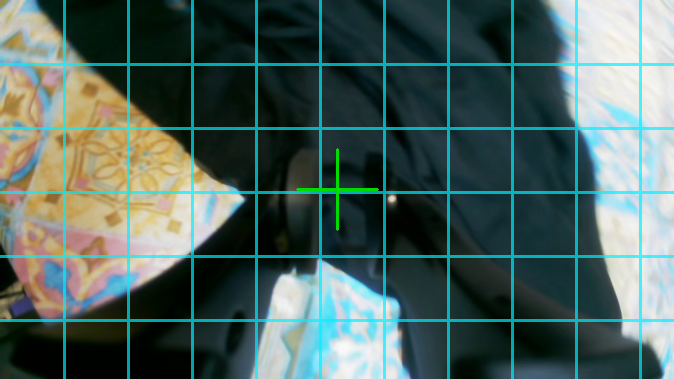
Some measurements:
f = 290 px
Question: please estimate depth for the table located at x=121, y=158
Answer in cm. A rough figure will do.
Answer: 17

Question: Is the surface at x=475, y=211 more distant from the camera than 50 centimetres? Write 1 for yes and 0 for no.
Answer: 0

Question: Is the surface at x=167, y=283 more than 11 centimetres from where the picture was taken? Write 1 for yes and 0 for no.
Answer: 0

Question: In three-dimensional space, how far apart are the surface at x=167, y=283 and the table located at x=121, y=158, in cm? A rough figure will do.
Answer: 15

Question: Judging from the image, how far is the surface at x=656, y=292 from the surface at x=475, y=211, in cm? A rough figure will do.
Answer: 20

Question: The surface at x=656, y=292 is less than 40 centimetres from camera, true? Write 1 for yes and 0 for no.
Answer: 1

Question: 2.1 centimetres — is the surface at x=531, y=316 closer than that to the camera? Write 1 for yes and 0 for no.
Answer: 0

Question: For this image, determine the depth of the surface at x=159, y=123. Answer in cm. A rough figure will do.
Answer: 17

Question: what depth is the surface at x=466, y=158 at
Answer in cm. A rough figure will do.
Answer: 21

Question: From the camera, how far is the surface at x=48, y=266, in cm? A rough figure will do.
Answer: 16

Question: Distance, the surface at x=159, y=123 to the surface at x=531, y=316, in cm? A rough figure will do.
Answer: 20

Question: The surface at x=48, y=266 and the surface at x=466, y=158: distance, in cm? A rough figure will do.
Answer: 27

